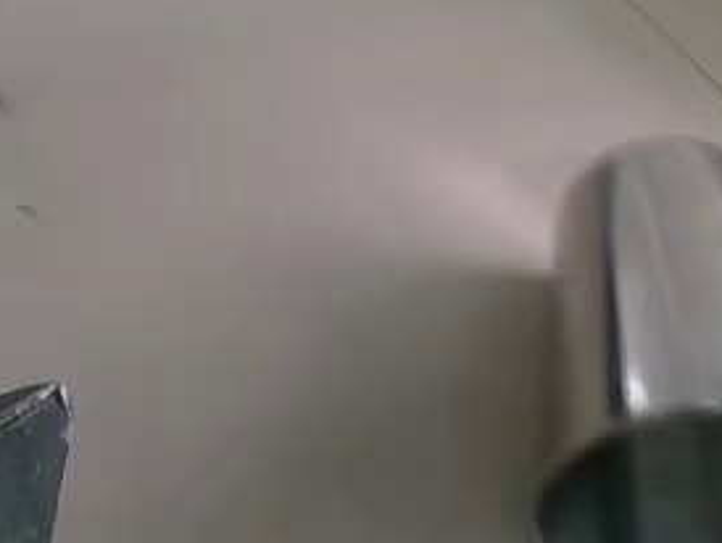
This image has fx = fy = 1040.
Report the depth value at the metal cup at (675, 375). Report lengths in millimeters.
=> 176 mm
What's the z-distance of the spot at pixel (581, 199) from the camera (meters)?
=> 0.226 m
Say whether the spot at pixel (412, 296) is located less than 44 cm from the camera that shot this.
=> Yep
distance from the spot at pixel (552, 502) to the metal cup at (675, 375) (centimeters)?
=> 3.4 cm
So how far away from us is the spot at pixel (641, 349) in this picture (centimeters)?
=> 18.4 cm
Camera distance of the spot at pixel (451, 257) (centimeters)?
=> 23.3 cm
